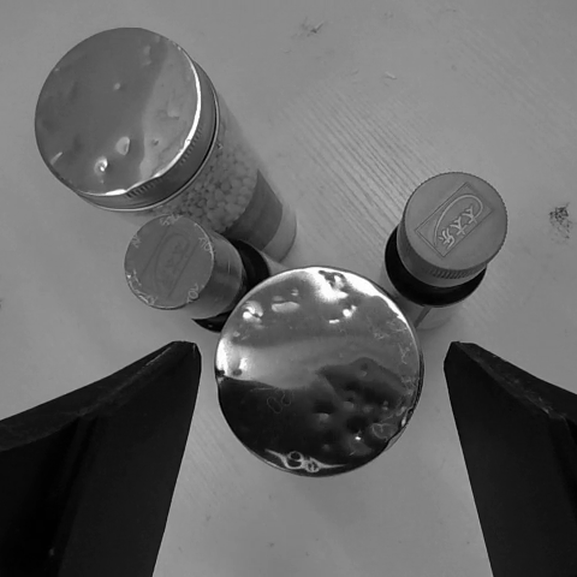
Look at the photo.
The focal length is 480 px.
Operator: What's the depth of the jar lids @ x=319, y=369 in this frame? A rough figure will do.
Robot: 127 mm
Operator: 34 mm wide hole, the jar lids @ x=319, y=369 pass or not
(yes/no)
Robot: No
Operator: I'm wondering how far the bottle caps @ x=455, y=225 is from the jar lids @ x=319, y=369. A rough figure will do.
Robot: 53 mm
